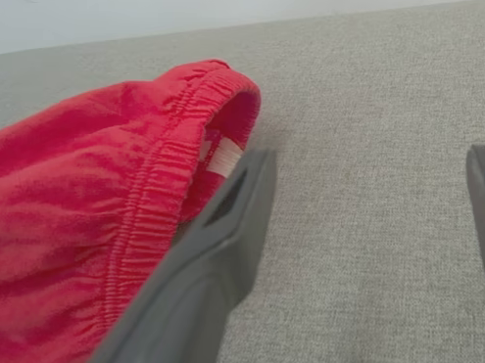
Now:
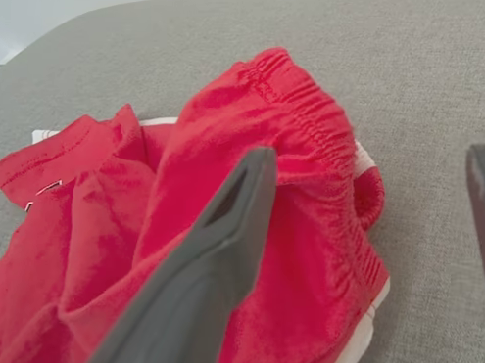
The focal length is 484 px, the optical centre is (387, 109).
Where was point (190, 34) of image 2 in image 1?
[70, 76]
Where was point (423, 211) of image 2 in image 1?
[326, 225]
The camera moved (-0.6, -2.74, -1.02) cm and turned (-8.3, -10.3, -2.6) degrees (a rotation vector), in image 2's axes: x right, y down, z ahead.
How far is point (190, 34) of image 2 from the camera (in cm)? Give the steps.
In image 1: (70, 76)
Lens distortion: small
With the camera's turn undone = (70, 76) rotated by (8.3, 10.3, 2.6) degrees = (180, -1)
Shift in y = -1 - 34 = -35 px
Pixels from centre = -1 - 109 = -110 px
Depth = (focal length * move down - pixels from centre * move ahead) / shift = (484 * (-2.74) - (-110) * (-1.02)) / (-35) = (-1326.16 - 112.2) / (-35) = -1438.36 / (-35) = 41.1 cm
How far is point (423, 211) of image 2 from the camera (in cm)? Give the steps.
In image 1: (326, 225)
Lens distortion: small
With the camera's turn undone = (326, 225) rotated by (8.3, 10.3, 2.6) degrees = (410, 151)
Shift in y = 151 - 211 = -60 px
Pixels from centre = 151 - 109 = 42 px
Depth = (focal length * move down - pixels from centre * move ahead) / shift = (484 * (-2.74) - 42 * (-1.02)) / (-60) = (-1326.16 - (-42.84)) / (-60) = -1283.32 / (-60) = 21.4 cm
